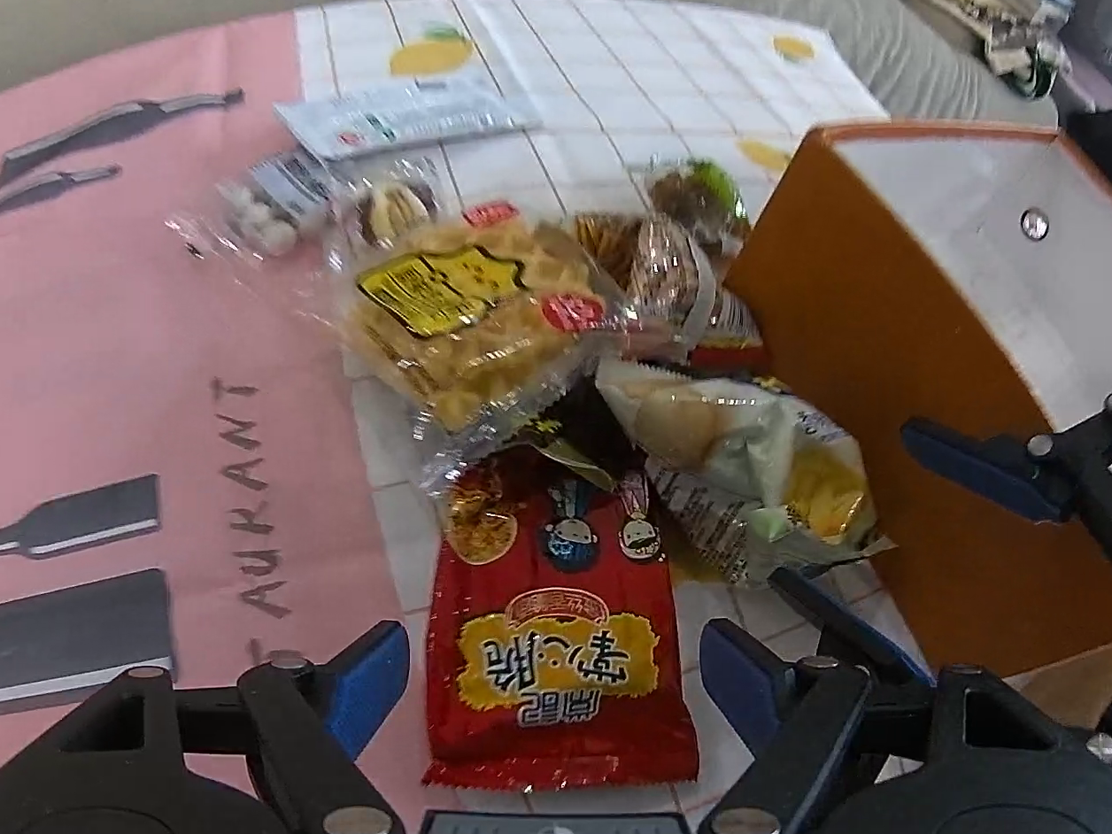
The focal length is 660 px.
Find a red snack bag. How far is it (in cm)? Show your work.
Pixel: (552, 641)
Opposite edges: (430, 617), (676, 623)
Size in pixels = sqrt((676 - 430)**2 + (623 - 617)**2) = 246 px
Physical size ~ 7.9 cm
Distance = focal length * physical size / size in pixels = 660 * 7.9 / 246 = 21.2 cm
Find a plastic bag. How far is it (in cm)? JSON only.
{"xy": [760, 477], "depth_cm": 19.7}
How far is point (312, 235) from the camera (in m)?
0.28
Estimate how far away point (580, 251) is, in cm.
22.9
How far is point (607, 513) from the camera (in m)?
0.22
